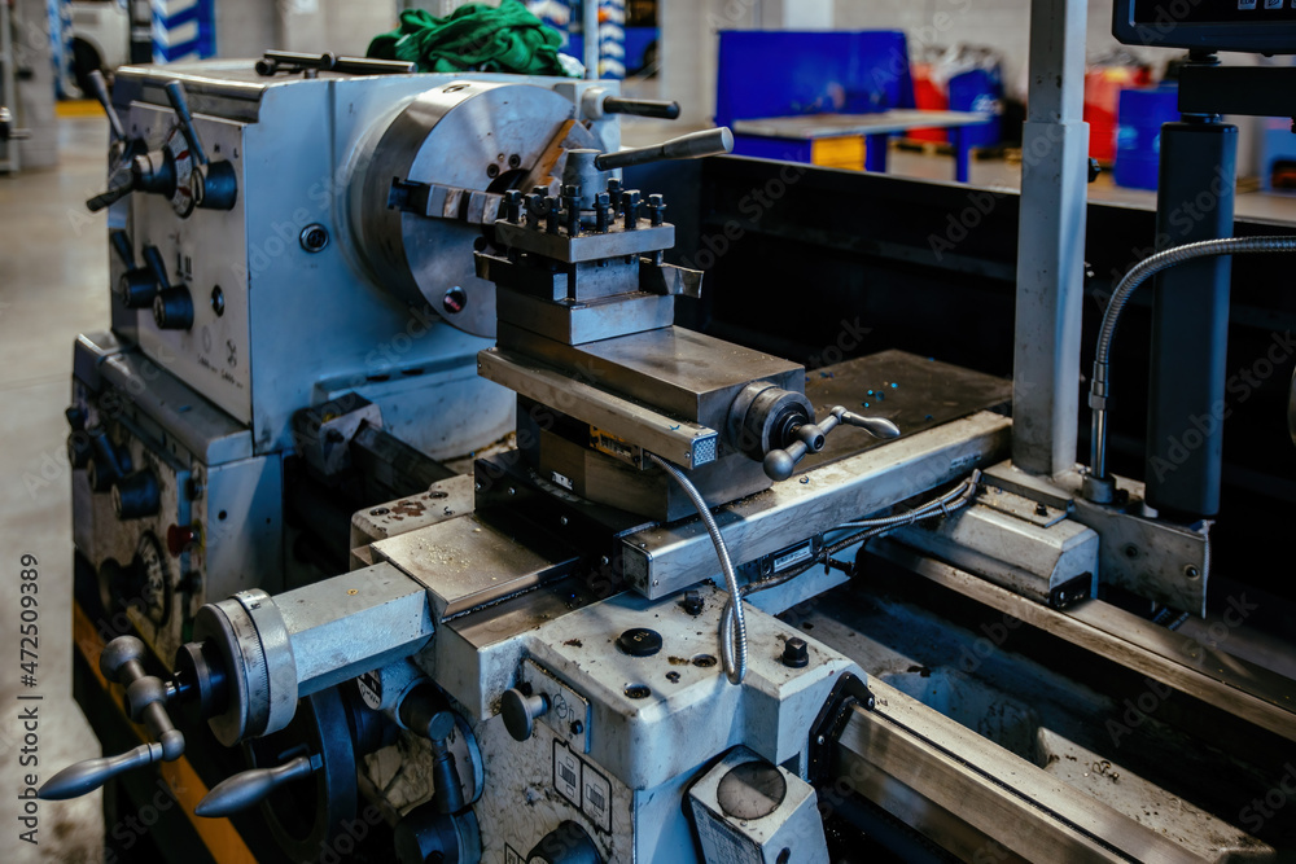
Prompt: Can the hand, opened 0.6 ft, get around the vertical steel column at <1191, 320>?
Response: Yes.

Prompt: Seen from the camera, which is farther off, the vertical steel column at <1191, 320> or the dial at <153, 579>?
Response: The dial.

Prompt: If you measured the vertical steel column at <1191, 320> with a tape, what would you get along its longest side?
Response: 1.3 ft.

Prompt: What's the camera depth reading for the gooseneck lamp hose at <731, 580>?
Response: 4.9 ft.

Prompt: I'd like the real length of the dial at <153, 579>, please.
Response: 0.4 ft.

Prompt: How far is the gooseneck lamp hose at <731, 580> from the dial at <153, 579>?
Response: 3.5 ft.

